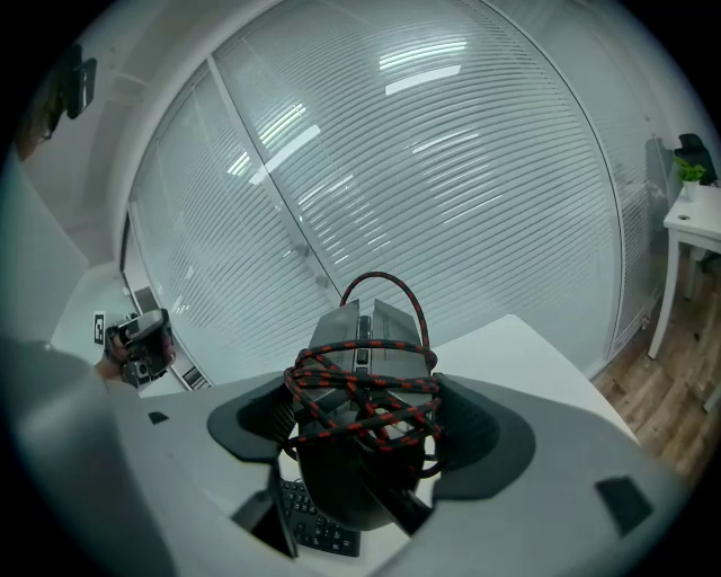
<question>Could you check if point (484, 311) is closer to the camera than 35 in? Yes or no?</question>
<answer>Yes.</answer>
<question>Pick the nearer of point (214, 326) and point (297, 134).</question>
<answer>point (297, 134)</answer>
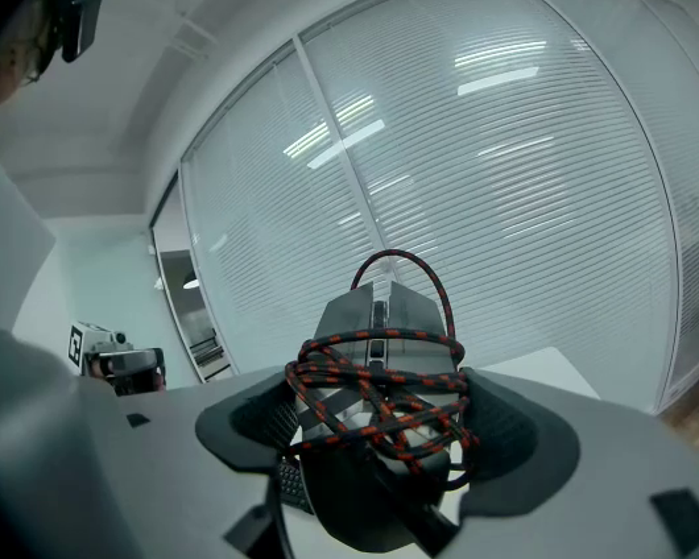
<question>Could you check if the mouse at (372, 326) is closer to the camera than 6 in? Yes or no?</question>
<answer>Yes.</answer>
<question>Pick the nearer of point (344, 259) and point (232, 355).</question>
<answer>point (344, 259)</answer>
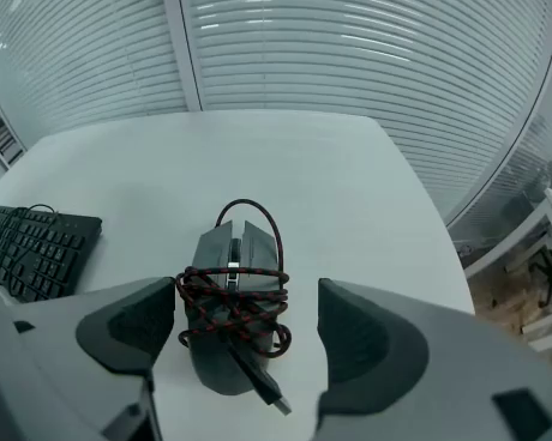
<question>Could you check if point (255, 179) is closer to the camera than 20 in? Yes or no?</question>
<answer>Yes.</answer>
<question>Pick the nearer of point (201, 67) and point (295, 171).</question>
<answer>point (295, 171)</answer>
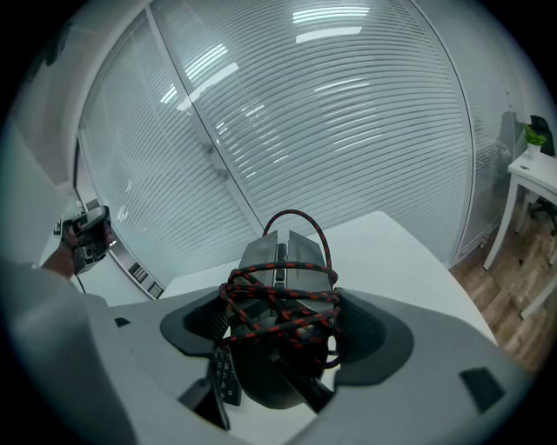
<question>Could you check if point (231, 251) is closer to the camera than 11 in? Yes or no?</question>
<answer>No.</answer>
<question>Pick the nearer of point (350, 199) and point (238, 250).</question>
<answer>point (350, 199)</answer>
